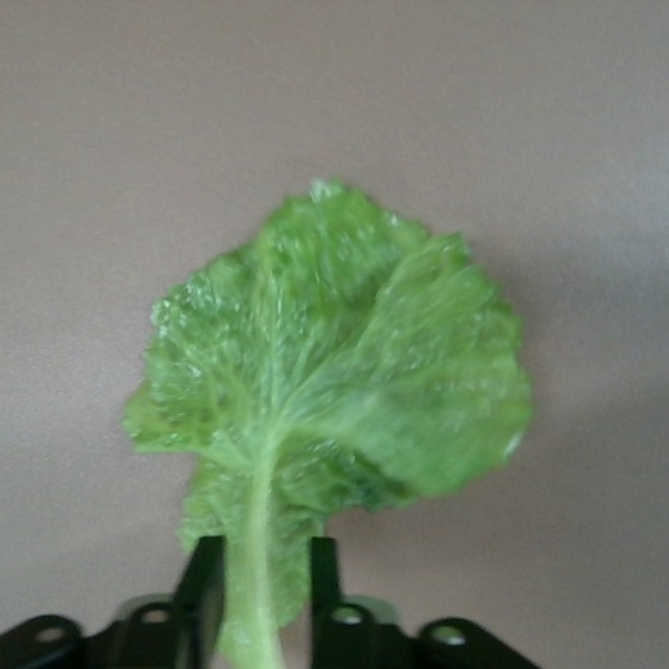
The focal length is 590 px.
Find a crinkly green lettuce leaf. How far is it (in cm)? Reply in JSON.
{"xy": [335, 371], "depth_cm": 18.7}
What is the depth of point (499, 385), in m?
0.181
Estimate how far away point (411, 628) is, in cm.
21.0
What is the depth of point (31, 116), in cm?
21.4
